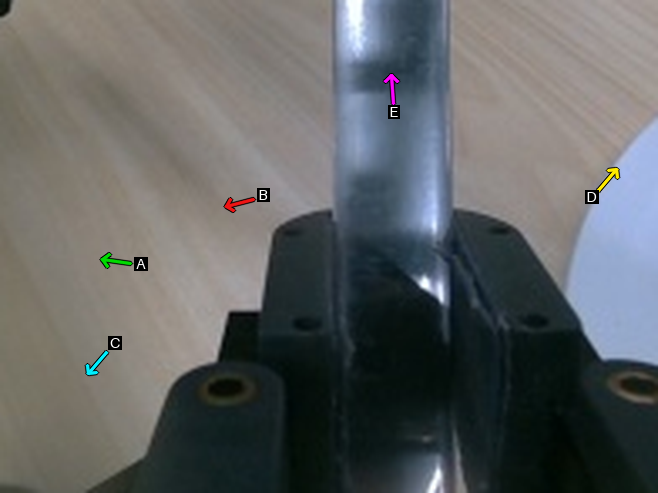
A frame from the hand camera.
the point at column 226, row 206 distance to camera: 227 mm
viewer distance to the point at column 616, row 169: 198 mm
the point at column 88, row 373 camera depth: 203 mm
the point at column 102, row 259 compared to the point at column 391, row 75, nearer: The point at column 391, row 75
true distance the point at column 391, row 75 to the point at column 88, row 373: 148 mm
